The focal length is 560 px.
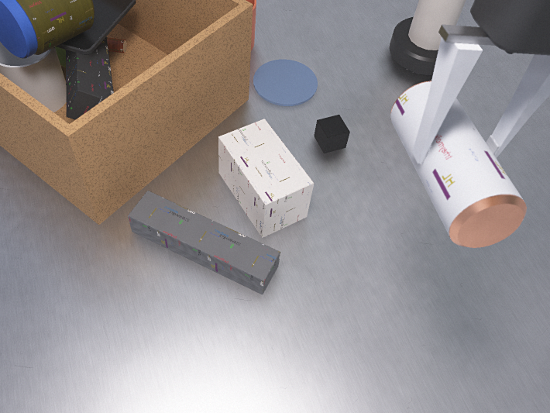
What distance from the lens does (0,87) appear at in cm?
60.8

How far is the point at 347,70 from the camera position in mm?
906

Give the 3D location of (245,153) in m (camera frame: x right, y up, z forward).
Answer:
(-0.037, 0.066, 0.694)

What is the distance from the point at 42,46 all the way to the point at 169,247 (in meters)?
0.287

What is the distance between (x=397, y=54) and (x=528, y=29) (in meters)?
0.617

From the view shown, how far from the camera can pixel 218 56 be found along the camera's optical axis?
2.352 feet

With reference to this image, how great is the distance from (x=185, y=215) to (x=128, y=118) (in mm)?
134

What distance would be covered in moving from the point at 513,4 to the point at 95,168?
0.475 metres

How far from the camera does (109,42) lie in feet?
2.860

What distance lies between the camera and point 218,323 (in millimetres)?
647

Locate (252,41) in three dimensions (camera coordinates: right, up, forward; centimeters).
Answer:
(-3.7, 26.8, 90.4)

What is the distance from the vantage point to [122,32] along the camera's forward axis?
91.7cm

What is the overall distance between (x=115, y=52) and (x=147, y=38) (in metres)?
0.057

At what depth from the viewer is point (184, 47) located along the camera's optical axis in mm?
658

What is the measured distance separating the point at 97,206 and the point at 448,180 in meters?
0.452

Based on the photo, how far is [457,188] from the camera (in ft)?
1.233

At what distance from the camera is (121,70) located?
866 millimetres

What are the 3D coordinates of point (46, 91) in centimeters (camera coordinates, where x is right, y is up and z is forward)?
(-31.9, 16.0, 77.4)
